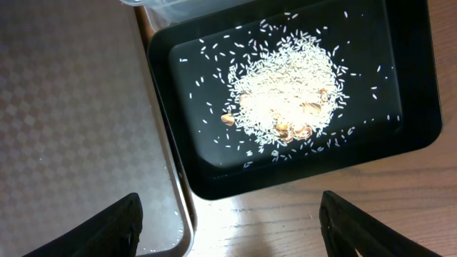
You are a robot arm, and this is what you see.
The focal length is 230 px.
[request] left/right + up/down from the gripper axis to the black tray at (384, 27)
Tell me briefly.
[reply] It's 17.6 cm right and 6.6 cm up.
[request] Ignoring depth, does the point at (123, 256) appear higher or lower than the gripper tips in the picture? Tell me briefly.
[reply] The point at (123, 256) is lower in the picture.
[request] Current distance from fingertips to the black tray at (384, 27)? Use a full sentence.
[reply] The Euclidean distance from the gripper fingertips to the black tray at (384, 27) is 28.2 cm.
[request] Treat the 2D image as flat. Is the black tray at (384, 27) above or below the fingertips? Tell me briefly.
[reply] In the 2D image, the black tray at (384, 27) is above the fingertips.
